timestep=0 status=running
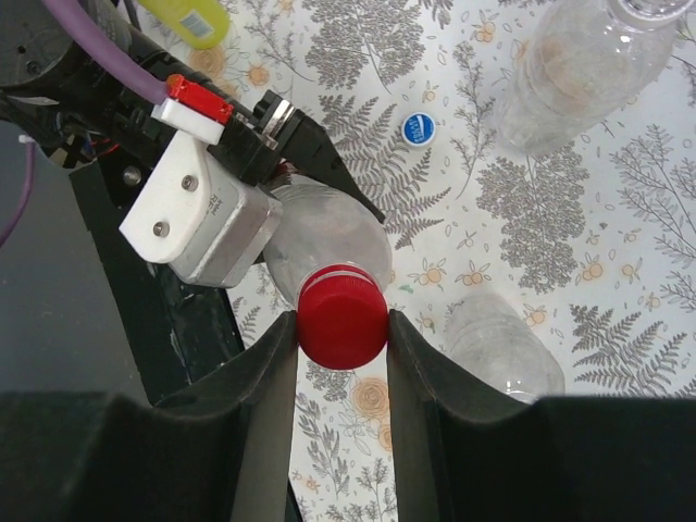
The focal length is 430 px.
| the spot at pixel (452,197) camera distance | 371 millimetres. |
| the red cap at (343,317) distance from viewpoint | 140 millimetres. |
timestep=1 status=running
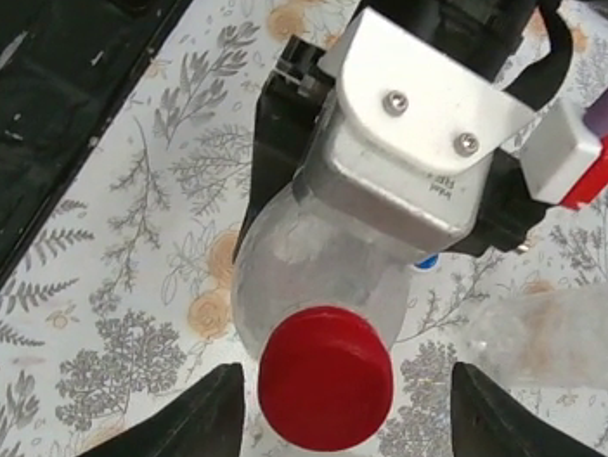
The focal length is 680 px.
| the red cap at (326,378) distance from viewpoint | 150 millimetres. |
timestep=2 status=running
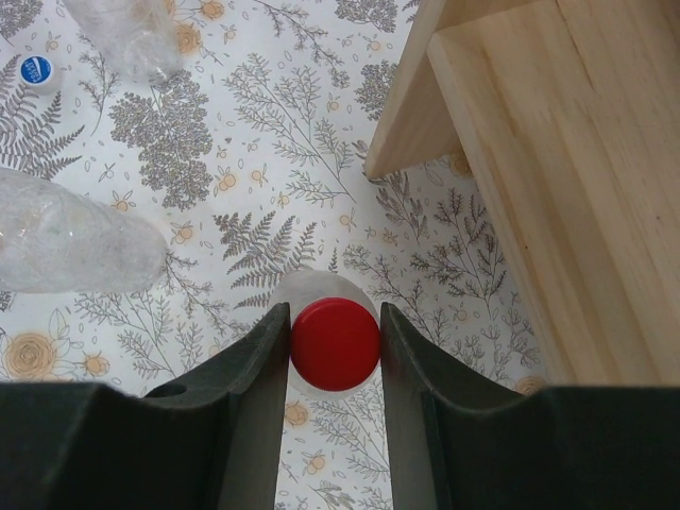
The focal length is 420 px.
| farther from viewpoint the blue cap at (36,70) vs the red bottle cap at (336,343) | The blue cap. |
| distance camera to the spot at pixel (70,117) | 368 millimetres. |
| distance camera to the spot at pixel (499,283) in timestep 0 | 369 millimetres. |
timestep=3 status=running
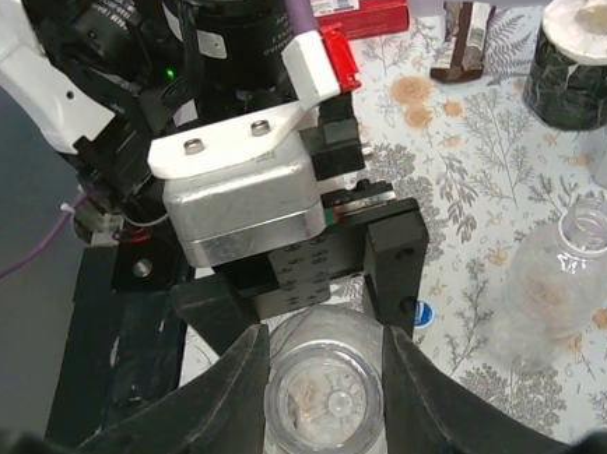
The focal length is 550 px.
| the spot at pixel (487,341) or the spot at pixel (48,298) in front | The spot at pixel (487,341). |
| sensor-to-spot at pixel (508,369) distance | 456 millimetres. |
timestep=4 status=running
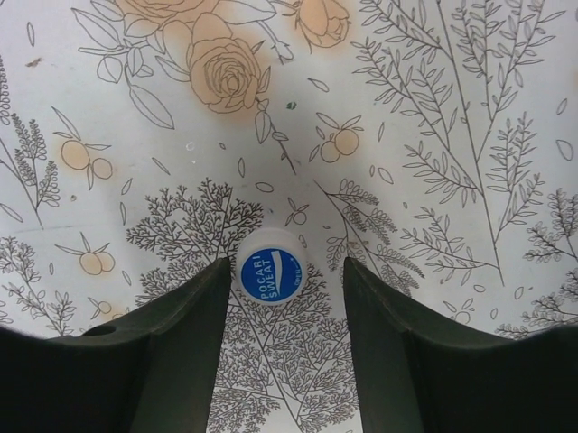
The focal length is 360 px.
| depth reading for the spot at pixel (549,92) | 138 millimetres. |
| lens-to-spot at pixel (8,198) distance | 143 millimetres. |
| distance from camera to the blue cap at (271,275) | 143 millimetres. |
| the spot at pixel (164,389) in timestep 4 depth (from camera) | 69 millimetres. |
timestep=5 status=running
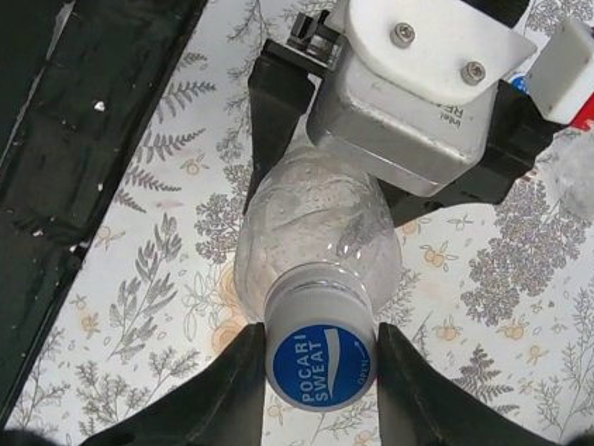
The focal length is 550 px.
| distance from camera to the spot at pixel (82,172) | 378 millimetres. |
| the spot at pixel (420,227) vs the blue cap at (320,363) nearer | The blue cap at (320,363). |
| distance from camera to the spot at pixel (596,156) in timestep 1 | 148 millimetres. |
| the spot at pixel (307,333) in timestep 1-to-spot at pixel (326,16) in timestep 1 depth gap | 364 millimetres. |
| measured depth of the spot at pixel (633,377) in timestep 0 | 352 millimetres. |
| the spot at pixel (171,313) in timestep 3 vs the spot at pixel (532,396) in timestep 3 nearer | The spot at pixel (532,396) in timestep 3. |
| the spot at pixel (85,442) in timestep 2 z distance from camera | 35 millimetres. |
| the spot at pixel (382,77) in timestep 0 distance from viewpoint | 376 millimetres. |
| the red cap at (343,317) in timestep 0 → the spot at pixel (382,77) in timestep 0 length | 301 millimetres. |
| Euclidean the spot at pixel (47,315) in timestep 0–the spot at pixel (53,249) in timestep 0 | 75 millimetres. |
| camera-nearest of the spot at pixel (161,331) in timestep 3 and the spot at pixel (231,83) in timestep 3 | The spot at pixel (231,83) in timestep 3. |
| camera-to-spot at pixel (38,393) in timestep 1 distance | 408 millimetres. |
